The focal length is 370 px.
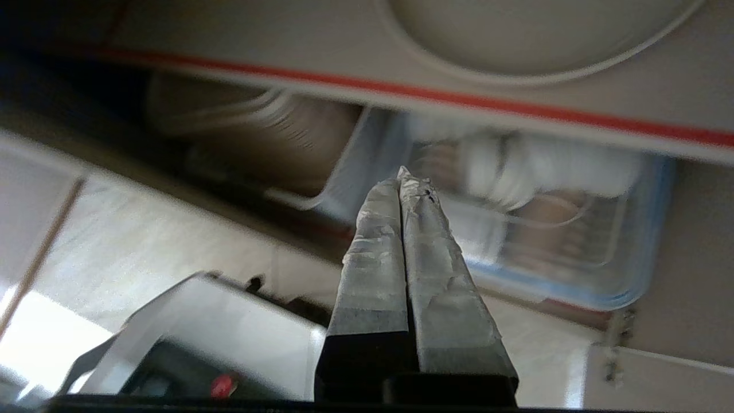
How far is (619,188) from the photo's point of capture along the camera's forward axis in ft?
1.364

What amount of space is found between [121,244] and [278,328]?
2.119 feet

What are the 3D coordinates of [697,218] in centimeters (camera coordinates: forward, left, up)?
(33.8, -30.3, -0.8)

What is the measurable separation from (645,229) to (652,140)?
0.202 metres

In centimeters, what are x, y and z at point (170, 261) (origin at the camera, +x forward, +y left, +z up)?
(88.1, 47.6, -12.6)

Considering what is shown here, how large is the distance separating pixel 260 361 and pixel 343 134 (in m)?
0.337

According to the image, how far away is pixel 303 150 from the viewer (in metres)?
0.505

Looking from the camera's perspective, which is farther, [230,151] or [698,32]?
[230,151]

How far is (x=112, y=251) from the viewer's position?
923mm

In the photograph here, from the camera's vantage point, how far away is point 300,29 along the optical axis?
30.8 cm

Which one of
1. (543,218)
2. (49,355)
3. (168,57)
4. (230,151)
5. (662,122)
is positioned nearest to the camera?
(662,122)

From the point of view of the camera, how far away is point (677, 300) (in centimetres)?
34.0

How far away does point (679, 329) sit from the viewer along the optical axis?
327 millimetres

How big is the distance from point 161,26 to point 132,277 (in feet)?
2.385

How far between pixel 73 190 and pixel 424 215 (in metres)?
1.238

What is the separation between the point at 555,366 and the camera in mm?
610

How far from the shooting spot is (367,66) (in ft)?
0.919

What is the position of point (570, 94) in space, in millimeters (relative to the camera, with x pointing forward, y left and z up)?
(230, -126, 72)

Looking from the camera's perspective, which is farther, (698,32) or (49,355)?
(49,355)

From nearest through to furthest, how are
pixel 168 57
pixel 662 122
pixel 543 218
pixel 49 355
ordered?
pixel 662 122
pixel 168 57
pixel 543 218
pixel 49 355

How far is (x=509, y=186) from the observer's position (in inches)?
16.93

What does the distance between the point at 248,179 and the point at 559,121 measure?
0.474 meters

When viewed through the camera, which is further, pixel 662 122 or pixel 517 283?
pixel 517 283
